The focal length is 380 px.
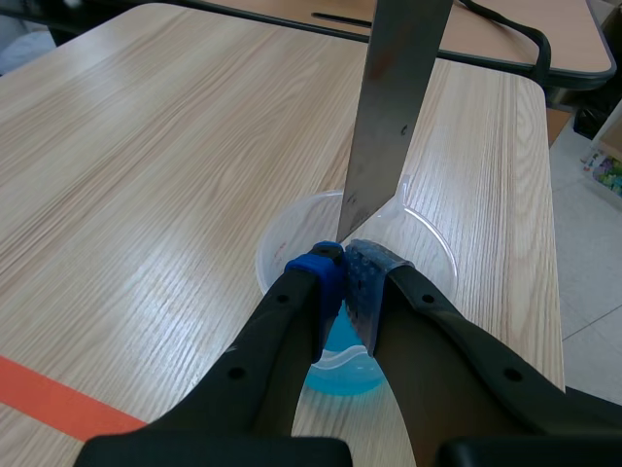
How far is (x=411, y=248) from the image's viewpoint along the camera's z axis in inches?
8.22

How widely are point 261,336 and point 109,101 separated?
0.433 metres

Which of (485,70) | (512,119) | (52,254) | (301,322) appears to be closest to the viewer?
(301,322)

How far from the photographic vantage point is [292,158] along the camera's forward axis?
0.362 m

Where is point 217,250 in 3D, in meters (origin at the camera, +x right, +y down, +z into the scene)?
(-0.073, 0.007, 0.286)

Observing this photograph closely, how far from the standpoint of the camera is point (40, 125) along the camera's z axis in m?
0.376

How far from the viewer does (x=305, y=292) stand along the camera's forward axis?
89mm

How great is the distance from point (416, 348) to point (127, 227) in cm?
28.0

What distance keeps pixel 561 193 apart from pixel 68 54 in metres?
1.597

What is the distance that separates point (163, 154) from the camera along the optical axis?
1.172ft

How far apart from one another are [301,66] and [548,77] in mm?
329

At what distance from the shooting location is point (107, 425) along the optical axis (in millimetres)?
206

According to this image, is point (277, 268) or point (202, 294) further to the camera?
point (202, 294)

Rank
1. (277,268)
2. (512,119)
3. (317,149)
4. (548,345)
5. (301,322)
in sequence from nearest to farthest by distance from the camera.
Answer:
(301,322), (277,268), (548,345), (317,149), (512,119)

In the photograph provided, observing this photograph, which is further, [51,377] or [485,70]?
[485,70]

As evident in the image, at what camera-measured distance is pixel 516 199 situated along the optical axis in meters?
0.339

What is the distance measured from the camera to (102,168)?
0.339m

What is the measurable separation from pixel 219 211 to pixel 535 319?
25.0 centimetres

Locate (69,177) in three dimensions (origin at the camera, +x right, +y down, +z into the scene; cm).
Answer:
(-21.3, -5.5, 33.0)

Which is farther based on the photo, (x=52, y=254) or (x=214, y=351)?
(x=52, y=254)

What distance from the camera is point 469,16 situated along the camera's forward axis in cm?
61.1

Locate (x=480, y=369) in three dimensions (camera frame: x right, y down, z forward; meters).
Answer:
(0.026, 0.020, 0.059)

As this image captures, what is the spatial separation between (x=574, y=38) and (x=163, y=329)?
0.695m
